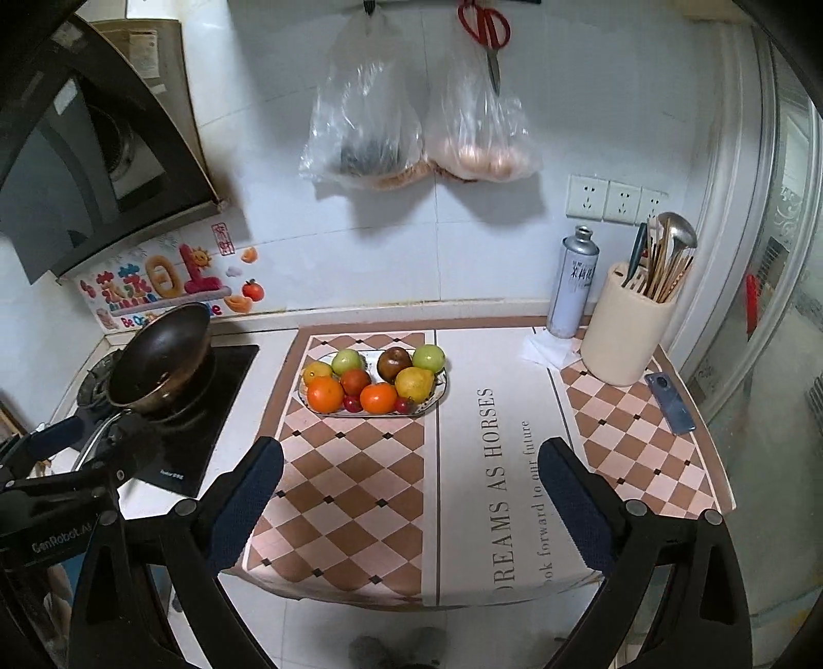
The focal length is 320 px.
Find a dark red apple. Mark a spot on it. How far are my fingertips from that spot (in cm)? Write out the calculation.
Where the fingertips would meet: at (411, 437), depth ≈ 12.9 cm
Dark red apple: at (394, 363), depth ≈ 55.4 cm
Forward = object depth - fingertip depth = 55.4 - 12.9 = 42.5 cm
Right of the fingertips ≈ -2.6 cm
Down from the fingertips ≈ -1.3 cm
Total distance = sqrt(forward^2 + right^2 + down^2) = sqrt(42.5^2 + (-2.6)^2 + (-1.3)^2) = 42.6 cm
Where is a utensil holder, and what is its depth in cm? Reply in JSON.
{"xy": [628, 332], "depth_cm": 45.2}
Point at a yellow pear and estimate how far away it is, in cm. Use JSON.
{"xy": [414, 384], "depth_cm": 51.1}
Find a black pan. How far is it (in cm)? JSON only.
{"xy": [162, 354], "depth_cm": 60.3}
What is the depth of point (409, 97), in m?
0.39
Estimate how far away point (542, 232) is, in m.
0.57
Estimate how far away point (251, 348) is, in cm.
70.9
